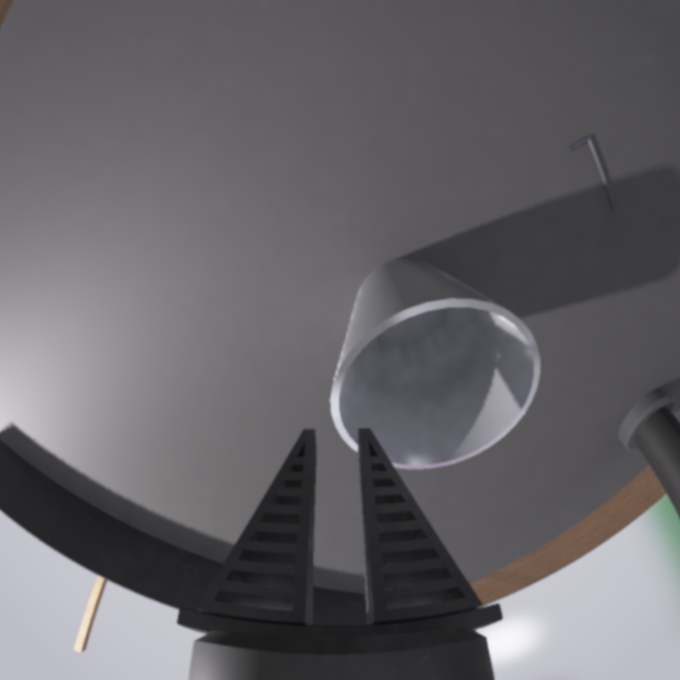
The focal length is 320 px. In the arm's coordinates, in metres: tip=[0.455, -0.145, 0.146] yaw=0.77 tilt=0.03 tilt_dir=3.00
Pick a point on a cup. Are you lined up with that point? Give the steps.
Cup: pixel (431, 367)
Going straight down, the gripper lands at: (338, 332)
Gap right in the picture: about 0.057 m
Gap up in the picture: about -0.008 m
Picture right, in the arm's axes = (cos(yaw), sin(yaw)) = (cos(0.77), sin(0.77)) = (0.718, 0.696)
Picture up, in the arm's axes = (-sin(yaw), cos(yaw)) = (-0.696, 0.718)
Move = gap right * picture right + gap up * picture up = 0.057 * (0.718, 0.696) + (-0.008) * (-0.696, 0.718) = (0.046, 0.034) m
New position = tip + move = (0.455, -0.145) + (0.046, 0.034) = (0.501, -0.111) m
Distance to move = sqrt(0.046^2 + 0.034^2) = 0.057 m
Lined up (within 0.02 m)? 0.057 >= 0.02, so no
